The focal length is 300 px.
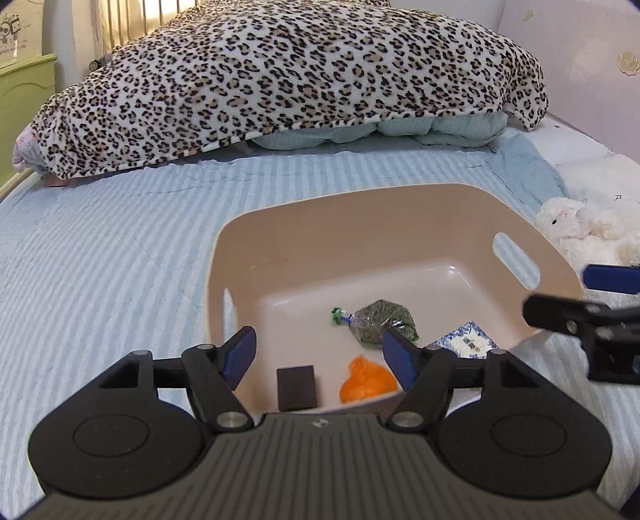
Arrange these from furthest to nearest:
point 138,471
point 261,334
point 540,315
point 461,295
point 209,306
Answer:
point 461,295 > point 261,334 > point 209,306 > point 540,315 > point 138,471

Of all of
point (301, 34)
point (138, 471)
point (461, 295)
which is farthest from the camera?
point (301, 34)

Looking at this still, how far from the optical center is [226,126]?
1.881 ft

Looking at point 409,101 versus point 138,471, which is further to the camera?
point 409,101

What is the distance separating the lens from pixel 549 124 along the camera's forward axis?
2.179 feet

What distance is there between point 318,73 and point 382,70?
136 mm

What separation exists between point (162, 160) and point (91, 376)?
0.520 meters

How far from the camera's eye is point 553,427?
1.76 inches

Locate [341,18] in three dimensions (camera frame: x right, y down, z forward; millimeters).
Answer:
(46, -550, 510)

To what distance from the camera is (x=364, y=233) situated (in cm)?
32.1

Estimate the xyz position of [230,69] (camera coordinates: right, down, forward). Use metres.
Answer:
(-0.186, -0.391, 0.499)

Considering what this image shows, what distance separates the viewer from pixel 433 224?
336mm

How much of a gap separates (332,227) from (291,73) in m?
0.408

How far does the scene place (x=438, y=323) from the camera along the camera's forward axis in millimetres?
308

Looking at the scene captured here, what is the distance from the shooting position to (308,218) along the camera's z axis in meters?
0.295

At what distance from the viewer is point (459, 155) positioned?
2.110 feet

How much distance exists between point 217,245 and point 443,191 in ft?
0.809

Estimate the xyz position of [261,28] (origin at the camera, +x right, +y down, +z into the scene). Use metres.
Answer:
(-0.128, -0.492, 0.481)

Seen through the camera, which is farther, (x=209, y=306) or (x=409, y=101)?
(x=409, y=101)

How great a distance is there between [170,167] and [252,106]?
9.10 inches

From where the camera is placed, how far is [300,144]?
2.114 ft

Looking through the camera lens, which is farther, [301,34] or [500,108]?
[500,108]

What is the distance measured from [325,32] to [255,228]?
0.504 m
